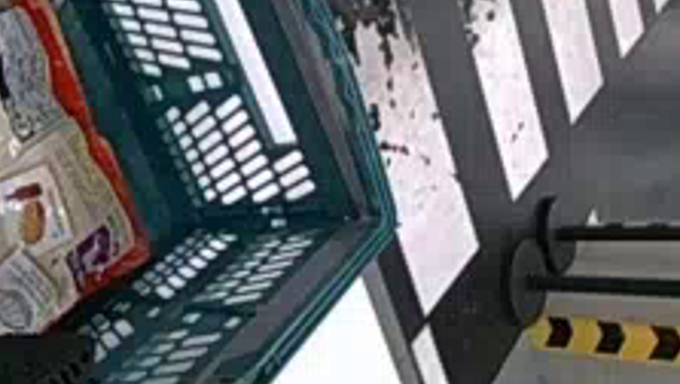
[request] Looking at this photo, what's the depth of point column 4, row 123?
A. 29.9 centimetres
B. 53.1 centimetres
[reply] A
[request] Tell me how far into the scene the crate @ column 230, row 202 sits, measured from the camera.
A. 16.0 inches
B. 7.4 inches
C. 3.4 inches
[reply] A
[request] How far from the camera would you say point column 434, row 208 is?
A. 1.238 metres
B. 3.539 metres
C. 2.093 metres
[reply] C
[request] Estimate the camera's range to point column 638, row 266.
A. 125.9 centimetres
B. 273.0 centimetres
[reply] B
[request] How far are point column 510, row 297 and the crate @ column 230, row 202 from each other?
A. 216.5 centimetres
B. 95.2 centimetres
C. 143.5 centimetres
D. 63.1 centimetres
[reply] A
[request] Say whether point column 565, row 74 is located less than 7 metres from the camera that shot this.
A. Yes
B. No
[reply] A
